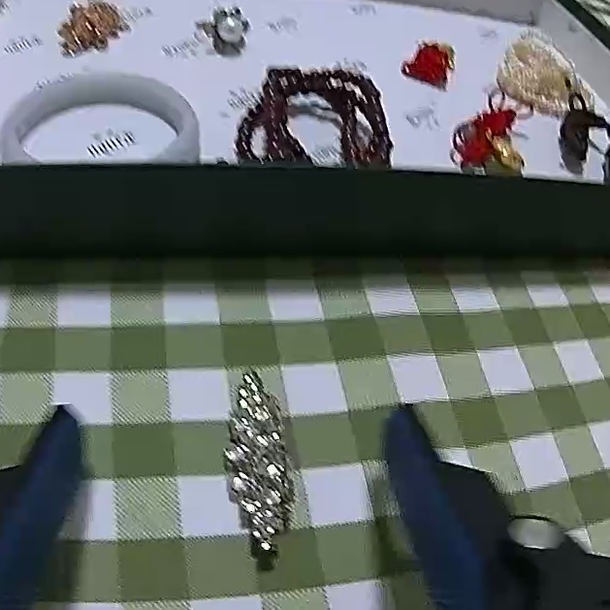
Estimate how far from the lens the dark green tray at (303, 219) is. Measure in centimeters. That's 16 centimeters.
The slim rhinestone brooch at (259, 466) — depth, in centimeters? The camera is 13 centimeters from the slim rhinestone brooch at (259, 466).
